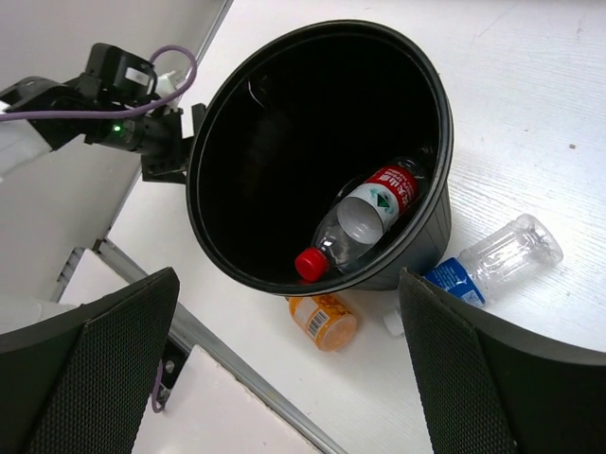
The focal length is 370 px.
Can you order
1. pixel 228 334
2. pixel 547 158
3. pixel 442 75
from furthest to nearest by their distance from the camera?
1. pixel 228 334
2. pixel 442 75
3. pixel 547 158

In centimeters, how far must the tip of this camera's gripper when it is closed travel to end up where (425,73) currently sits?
20.4

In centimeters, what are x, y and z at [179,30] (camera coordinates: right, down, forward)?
(-27.8, -45.4, 82.5)

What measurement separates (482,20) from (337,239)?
1.340 ft

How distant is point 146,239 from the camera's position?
2.479ft

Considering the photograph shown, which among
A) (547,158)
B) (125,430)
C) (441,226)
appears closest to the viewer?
(125,430)

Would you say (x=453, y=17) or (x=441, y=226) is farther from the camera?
(x=453, y=17)

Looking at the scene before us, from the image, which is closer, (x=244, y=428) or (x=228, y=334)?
(x=244, y=428)

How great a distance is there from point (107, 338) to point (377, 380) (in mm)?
452

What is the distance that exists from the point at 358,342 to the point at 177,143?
0.385 meters

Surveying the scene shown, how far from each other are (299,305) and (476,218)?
0.258 metres

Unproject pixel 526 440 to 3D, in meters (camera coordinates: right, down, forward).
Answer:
(0.041, 0.038, 0.067)

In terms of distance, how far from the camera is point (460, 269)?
418 mm

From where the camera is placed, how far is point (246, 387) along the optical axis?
0.576m

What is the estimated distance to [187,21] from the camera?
0.831 m

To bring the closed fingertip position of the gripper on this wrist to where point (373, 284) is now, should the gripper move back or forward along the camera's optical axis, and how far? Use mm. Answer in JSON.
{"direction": "forward", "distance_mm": 230}

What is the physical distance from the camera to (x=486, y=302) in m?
0.443

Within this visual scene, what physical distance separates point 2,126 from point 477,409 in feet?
1.573

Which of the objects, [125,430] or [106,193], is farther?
[106,193]

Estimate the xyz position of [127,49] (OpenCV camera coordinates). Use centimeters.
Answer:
(-36.3, -37.8, 75.7)

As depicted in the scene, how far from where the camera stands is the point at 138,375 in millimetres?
115

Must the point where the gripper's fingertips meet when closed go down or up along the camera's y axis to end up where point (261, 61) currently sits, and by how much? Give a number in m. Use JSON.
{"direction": "up", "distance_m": 0.180}

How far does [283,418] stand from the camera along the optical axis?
21.13 inches

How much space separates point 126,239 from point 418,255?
2.131 ft

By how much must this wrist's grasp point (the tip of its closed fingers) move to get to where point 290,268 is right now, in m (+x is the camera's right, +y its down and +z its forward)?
(-0.007, 0.021, 0.242)

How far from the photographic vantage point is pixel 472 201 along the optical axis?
1.593ft

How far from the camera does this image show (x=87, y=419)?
0.088 meters
